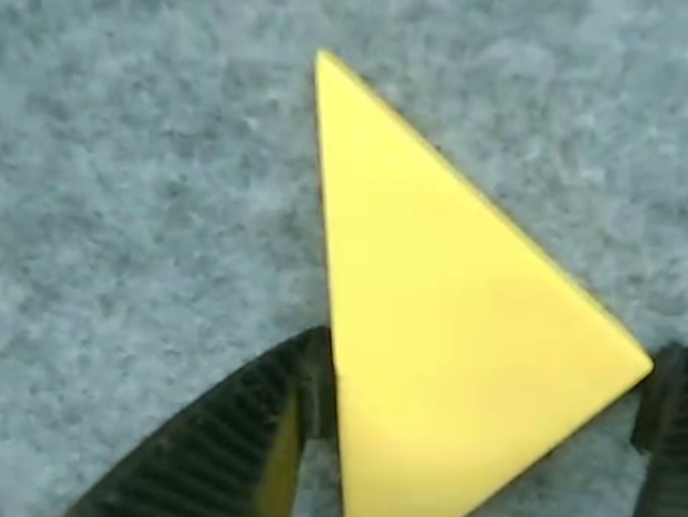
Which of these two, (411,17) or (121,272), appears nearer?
(411,17)

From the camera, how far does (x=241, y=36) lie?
95 mm

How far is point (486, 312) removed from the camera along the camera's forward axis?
0.100m

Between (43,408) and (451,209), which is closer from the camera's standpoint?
(451,209)

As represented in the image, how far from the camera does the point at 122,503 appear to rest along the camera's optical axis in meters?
0.085

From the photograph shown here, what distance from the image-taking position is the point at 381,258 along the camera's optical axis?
98mm

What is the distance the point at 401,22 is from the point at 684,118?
0.138ft

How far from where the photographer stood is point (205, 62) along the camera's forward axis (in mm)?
97

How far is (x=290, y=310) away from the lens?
113mm

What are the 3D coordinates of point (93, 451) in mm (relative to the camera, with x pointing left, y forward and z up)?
(45, 129, -34)

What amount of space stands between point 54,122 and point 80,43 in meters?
0.013

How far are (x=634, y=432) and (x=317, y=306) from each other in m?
0.053

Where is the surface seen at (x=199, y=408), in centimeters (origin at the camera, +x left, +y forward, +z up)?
(2.0, 10.0, -2.1)

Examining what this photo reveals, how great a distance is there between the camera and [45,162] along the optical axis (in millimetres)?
105

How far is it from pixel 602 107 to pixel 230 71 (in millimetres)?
52

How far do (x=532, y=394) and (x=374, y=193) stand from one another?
3.9 cm

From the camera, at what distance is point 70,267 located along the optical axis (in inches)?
4.43

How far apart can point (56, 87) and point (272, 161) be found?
0.104 ft

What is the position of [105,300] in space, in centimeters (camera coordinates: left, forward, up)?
(3.8, 11.5, -0.7)

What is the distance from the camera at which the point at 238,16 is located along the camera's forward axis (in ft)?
0.307
